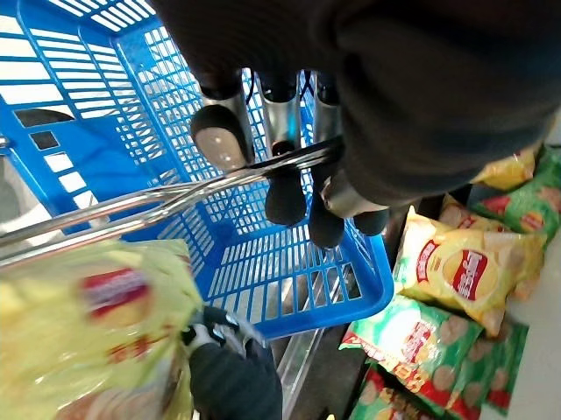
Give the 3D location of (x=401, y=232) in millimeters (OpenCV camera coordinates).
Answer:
(259, 16, 622)

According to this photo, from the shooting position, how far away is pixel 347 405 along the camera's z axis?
0.575m

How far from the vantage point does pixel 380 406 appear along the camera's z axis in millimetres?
561

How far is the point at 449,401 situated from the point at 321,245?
1.779 ft

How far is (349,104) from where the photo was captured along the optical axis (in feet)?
0.205

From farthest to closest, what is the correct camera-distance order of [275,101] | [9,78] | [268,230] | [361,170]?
[268,230] → [9,78] → [275,101] → [361,170]

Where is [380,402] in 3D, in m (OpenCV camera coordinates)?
(0.193, 0.365, 0.562)

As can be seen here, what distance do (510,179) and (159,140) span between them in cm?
67.6

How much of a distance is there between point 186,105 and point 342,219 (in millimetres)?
355

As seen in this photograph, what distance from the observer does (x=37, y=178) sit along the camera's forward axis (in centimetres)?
21.5

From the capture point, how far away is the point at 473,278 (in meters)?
0.507

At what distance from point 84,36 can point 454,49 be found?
1.335ft

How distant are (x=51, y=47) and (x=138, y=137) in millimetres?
121

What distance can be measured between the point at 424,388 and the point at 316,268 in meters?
0.351

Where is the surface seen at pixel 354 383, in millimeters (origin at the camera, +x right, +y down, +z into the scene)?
(143, 334, 578)

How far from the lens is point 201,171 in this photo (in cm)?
43.0

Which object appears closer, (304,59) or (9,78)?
(304,59)

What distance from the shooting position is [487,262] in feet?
1.664

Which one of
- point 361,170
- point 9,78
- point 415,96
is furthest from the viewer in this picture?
point 9,78

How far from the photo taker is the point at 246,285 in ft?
1.203

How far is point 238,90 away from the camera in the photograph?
9.9 centimetres

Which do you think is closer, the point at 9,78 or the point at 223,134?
the point at 223,134

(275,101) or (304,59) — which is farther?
(275,101)
